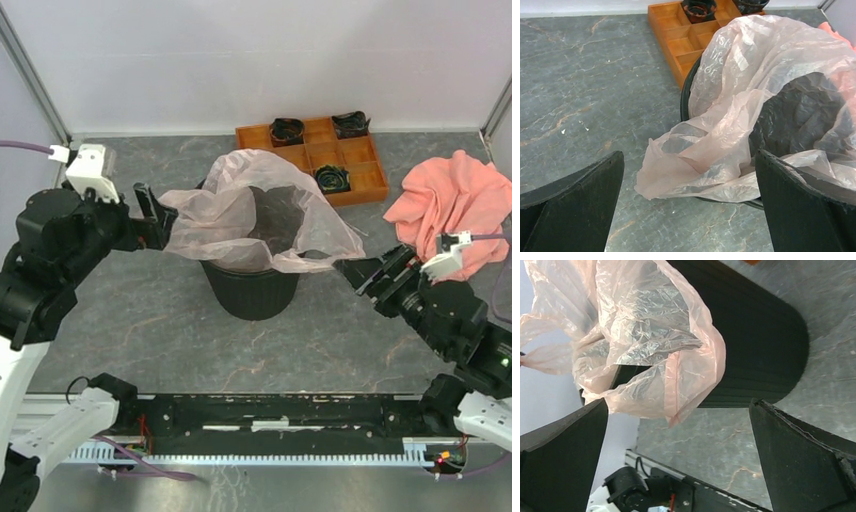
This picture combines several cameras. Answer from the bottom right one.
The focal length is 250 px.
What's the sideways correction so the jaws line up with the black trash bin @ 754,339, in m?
right 0.087m

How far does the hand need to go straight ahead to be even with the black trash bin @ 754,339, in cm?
13.8cm

